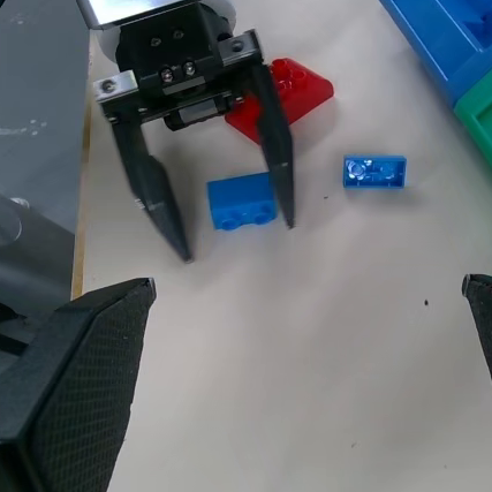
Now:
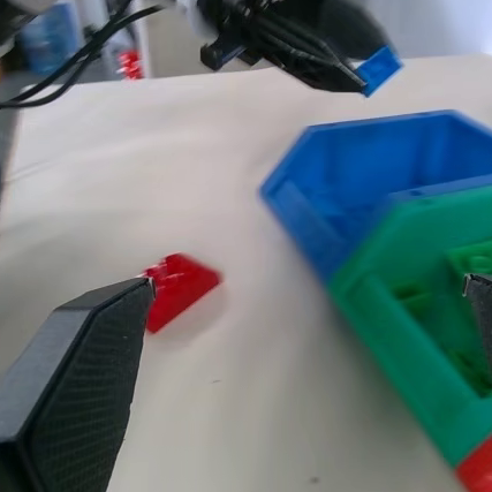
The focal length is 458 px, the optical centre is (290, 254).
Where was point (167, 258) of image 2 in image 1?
[274, 63]
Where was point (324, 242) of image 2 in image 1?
[461, 51]
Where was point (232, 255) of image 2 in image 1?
[343, 67]
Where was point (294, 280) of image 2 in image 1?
[414, 100]
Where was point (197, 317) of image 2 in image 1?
[305, 134]
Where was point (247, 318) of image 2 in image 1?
[359, 138]
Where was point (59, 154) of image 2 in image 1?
out of view
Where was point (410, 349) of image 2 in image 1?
out of view
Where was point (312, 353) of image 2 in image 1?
[432, 180]
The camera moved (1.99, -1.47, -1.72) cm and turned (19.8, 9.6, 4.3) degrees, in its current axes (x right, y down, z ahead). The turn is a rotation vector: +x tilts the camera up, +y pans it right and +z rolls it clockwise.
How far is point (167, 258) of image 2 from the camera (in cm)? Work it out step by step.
Same point in image 1: (274, 63)
Lens distortion: small
Corrected for the turn = (274, 63) rotated by (-19.8, -9.6, -4.3) degrees = (192, 234)
Parallax in x = 192 - 167 = 25 px
Pixels from centre = 192 - 290 = -98 px
Depth = (focal length · move right - pixels from centre · move ahead) / parallax = (458 · 1.99 - (-98) · (-1.72)) / 25 = (911.42 - 168.56) / 25 = 742.86 / 25 = 29.7 cm
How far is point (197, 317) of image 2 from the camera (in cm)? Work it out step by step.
Same point in image 1: (305, 134)
Lens distortion: small
Corrected for the turn = (305, 134) rotated by (-19.8, -9.6, -4.3) degrees = (225, 297)
Parallax in x = 225 - 197 = 28 px
Pixels from centre = 225 - 290 = -65 px
Depth = (focal length · move right - pixels from centre · move ahead) / parallax = (458 · 1.99 - (-65) · (-1.72)) / 28 = (911.42 - 111.8) / 28 = 799.62 / 28 = 28.6 cm
